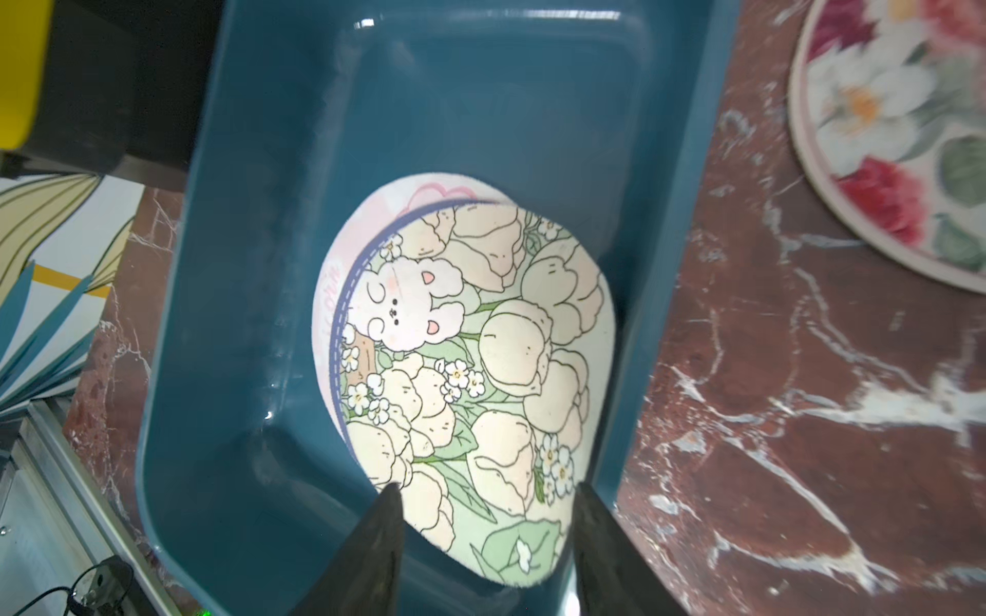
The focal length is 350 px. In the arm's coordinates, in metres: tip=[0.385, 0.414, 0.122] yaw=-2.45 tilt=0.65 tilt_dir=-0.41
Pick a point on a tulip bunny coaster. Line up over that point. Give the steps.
Tulip bunny coaster: pixel (463, 353)
Going straight down, the gripper lands at: (533, 437)
Gap right in the image: about -0.041 m
Gap up in the image: about 0.035 m
Image right, in the arm's axes = (cos(yaw), sin(yaw)) = (cos(-2.45), sin(-2.45)) = (-0.770, -0.638)
Image up, in the arm's axes = (-sin(yaw), cos(yaw)) = (0.638, -0.770)
Move = gap right * image right + gap up * image up = -0.041 * (-0.770, -0.638) + 0.035 * (0.638, -0.770) = (0.054, -0.001) m
New position = tip + move = (0.385, 0.414) + (0.054, -0.001) = (0.439, 0.413) m
Distance to move = sqrt(0.054^2 + (-0.001)^2) = 0.054 m
Lined up before the move (within 0.02 m)? 0.054 >= 0.02, so no
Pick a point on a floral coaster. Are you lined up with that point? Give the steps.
Floral coaster: pixel (888, 71)
Going straight down, the gripper lands at: (533, 437)
Gap right in the image: about 0.149 m
Gap up in the image: about 0.148 m
Image right, in the arm's axes = (cos(yaw), sin(yaw)) = (cos(-2.45), sin(-2.45)) = (-0.770, -0.638)
Image up, in the arm's axes = (-sin(yaw), cos(yaw)) = (0.638, -0.770)
Move = gap right * image right + gap up * image up = 0.149 * (-0.770, -0.638) + 0.148 * (0.638, -0.770) = (-0.020, -0.209) m
New position = tip + move = (0.385, 0.414) + (-0.020, -0.209) = (0.365, 0.205) m
Distance to move = sqrt((-0.020)^2 + (-0.209)^2) = 0.210 m
Lined up (within 0.02 m)? 0.210 >= 0.02, so no
